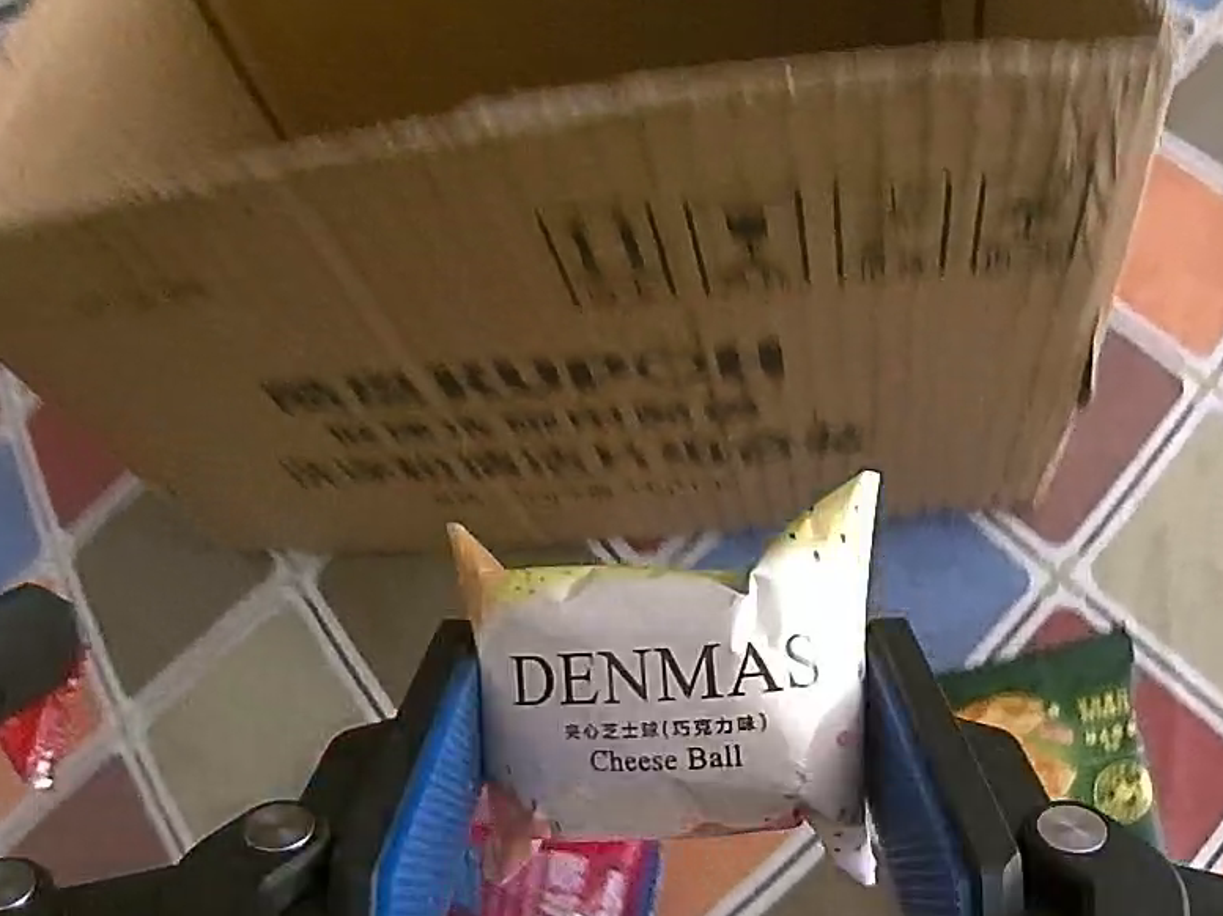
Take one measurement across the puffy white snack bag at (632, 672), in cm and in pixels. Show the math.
Actual span ≈ 4.3 cm
Edges: (480, 671), (863, 676)
Span in pixels = √((863 - 480)² + (676 - 671)²) = 383 px
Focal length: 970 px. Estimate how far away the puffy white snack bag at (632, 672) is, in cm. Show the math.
Distance from the camera = focal length · actual span / span in pixels = 970 · 4.3 / 383 = 10.9 cm
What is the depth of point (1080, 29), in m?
0.156
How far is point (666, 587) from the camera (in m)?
0.104
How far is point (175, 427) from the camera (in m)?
0.203
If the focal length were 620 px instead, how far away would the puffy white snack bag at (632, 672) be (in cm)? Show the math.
Distance from the camera = focal length · actual span / span in pixels = 620 · 4.3 / 383 = 7.0 cm
